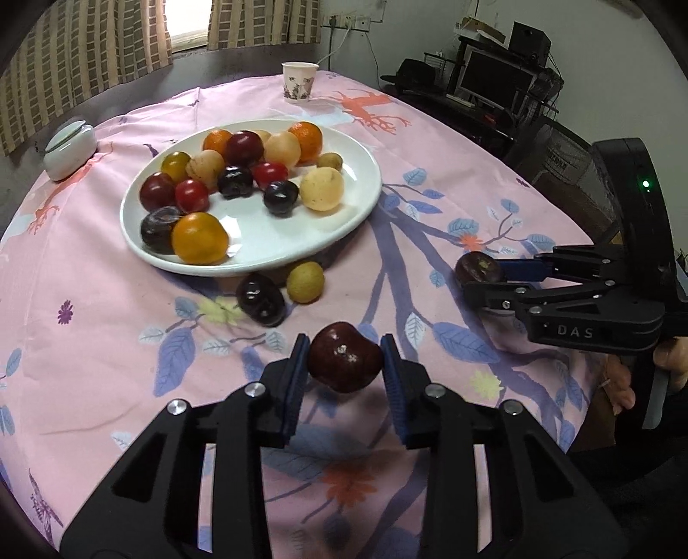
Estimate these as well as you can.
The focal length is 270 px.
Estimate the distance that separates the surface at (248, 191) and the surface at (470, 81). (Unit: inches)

about 61.1 inches

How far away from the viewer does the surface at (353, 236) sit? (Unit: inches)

about 8.7 inches

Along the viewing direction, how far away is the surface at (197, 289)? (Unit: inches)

about 6.7 inches

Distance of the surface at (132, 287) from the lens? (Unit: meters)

about 0.163 meters

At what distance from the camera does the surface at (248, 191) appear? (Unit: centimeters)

about 23.7 centimeters

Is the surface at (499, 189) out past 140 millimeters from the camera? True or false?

true

